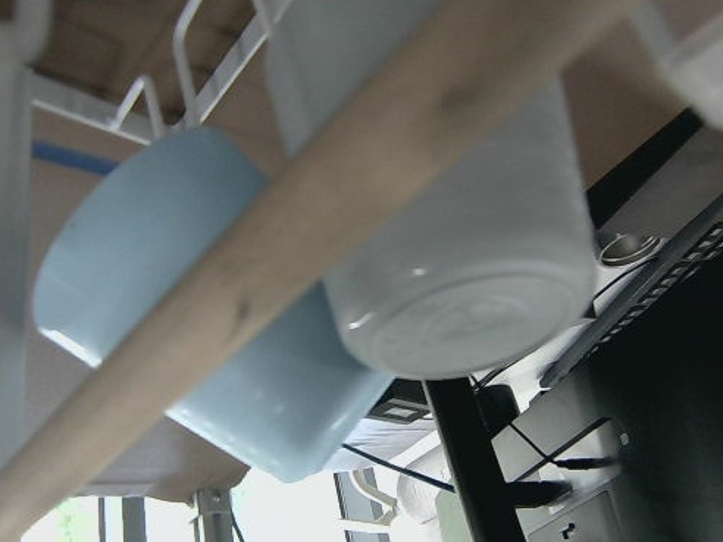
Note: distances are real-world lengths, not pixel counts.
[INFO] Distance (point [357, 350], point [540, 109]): 6.3 centimeters
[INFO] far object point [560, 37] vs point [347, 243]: point [347, 243]
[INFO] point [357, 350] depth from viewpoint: 14.6 centimeters
